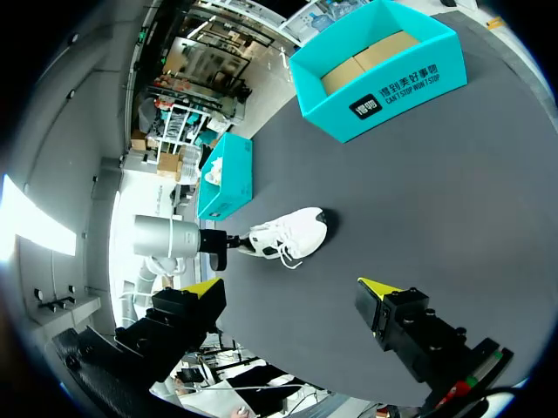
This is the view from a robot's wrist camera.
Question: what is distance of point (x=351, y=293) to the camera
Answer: 35.5 centimetres

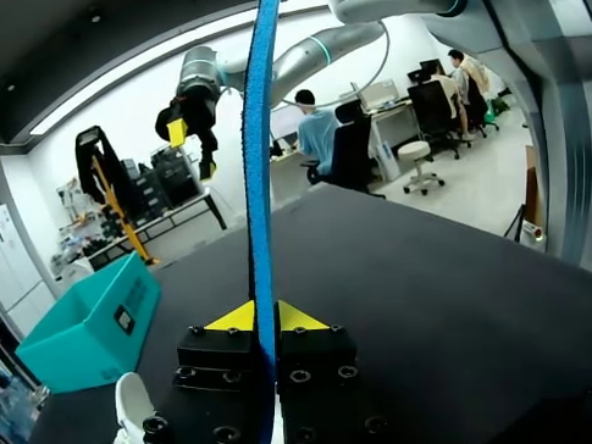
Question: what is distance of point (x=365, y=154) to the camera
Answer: 219.2 centimetres

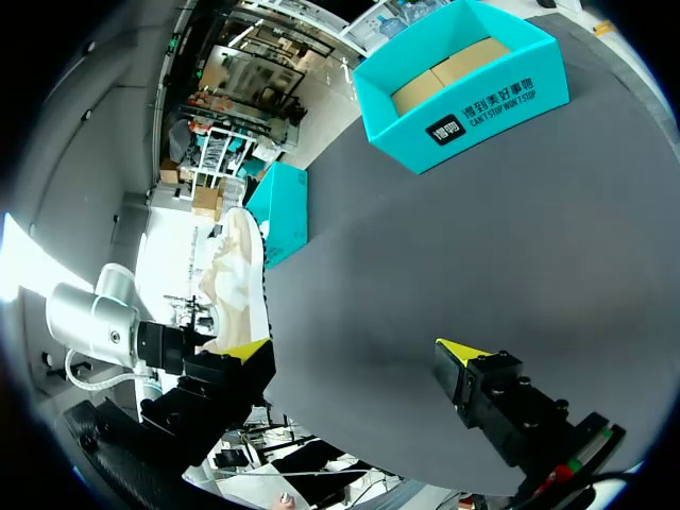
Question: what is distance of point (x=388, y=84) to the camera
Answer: 44.6 centimetres

